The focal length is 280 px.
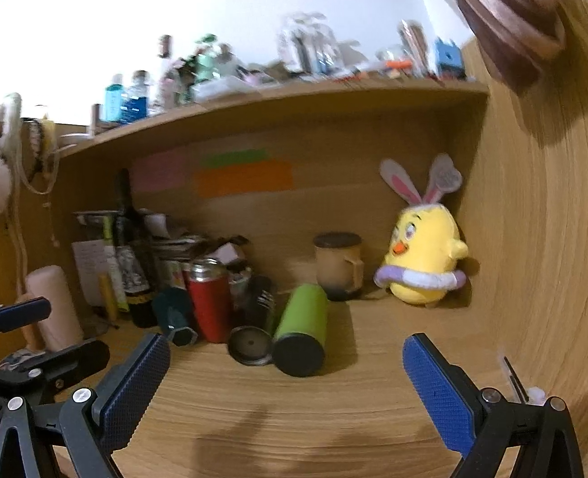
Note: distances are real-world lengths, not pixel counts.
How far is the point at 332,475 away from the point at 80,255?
1.949 feet

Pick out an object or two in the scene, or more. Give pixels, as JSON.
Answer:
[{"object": "wooden side panel", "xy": [560, 275]}]

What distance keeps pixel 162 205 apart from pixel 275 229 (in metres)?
0.279

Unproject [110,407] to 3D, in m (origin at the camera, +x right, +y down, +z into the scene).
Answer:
(-0.054, 0.049, 0.057)

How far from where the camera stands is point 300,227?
0.584 m

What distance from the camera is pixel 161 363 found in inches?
3.72

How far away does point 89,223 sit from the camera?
472 mm

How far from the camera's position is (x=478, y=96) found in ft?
0.998

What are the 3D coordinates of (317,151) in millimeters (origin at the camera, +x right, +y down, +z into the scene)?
(48, -178, 544)

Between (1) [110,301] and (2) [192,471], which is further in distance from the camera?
(1) [110,301]

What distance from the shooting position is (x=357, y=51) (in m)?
0.495

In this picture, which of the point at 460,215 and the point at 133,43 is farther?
the point at 133,43

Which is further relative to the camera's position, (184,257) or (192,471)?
(184,257)

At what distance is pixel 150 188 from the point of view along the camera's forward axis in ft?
1.958

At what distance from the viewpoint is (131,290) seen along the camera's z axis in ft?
1.416

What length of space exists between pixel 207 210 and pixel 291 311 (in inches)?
13.15

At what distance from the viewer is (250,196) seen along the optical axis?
579mm

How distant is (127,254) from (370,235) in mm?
477
